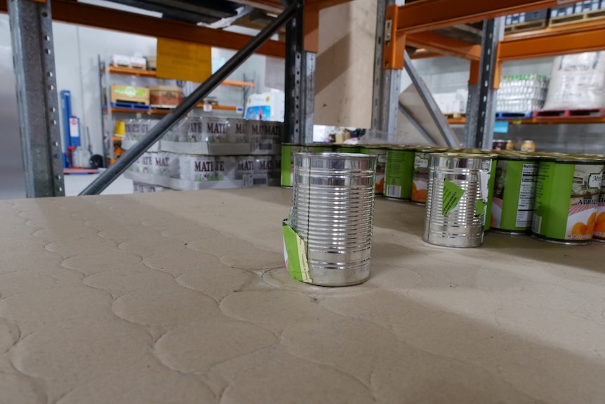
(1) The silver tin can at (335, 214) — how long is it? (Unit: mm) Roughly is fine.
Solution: 122 mm
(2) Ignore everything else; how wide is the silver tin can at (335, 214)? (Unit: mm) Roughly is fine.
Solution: 77 mm
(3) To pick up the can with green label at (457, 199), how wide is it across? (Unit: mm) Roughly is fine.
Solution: 68 mm
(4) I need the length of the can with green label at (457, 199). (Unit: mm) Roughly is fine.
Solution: 105 mm
